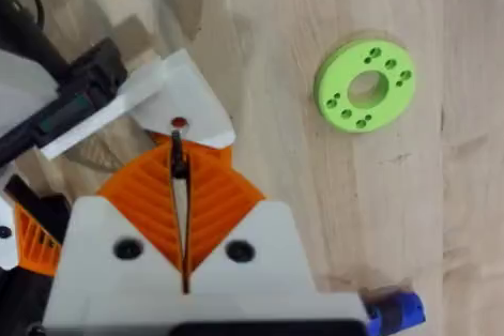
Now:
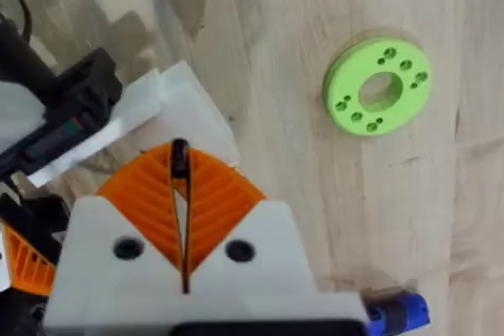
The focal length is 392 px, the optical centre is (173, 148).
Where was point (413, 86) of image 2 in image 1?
[398, 84]
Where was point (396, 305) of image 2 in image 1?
[392, 304]
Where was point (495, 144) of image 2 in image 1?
[480, 142]
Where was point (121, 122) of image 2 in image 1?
[126, 98]
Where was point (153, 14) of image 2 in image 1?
[153, 18]
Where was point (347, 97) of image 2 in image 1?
[336, 95]
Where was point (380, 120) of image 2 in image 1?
[369, 117]
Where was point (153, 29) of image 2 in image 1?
[153, 32]
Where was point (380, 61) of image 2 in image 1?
[366, 60]
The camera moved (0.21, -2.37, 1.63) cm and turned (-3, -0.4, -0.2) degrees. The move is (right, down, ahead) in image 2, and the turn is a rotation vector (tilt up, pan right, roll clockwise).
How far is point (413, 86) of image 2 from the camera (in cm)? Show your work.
Same point in image 1: (398, 84)
Lens distortion: small
With the camera's turn undone = (398, 84) rotated by (3, 0.4, 0.2) degrees = (404, 63)
Shift in y = 63 - 86 = -23 px
Pixels from centre = 63 - 148 = -85 px
Depth = (focal length * move down - pixels from centre * move ahead) / shift = (392 * (-2.37) - (-85) * 1.63) / (-23) = (-929.04 - (-138.55)) / (-23) = -790.49 / (-23) = 34.4 cm
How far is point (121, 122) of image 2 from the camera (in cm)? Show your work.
Same point in image 1: (126, 98)
Lens distortion: small
With the camera's turn undone = (126, 98) rotated by (3, 0.4, 0.2) degrees = (129, 77)
Shift in y = 77 - 122 = -45 px
Pixels from centre = 77 - 148 = -71 px
Depth = (focal length * move down - pixels from centre * move ahead) / shift = (392 * (-2.37) - (-71) * 1.63) / (-45) = (-929.04 - (-115.73)) / (-45) = -813.31 / (-45) = 18.1 cm
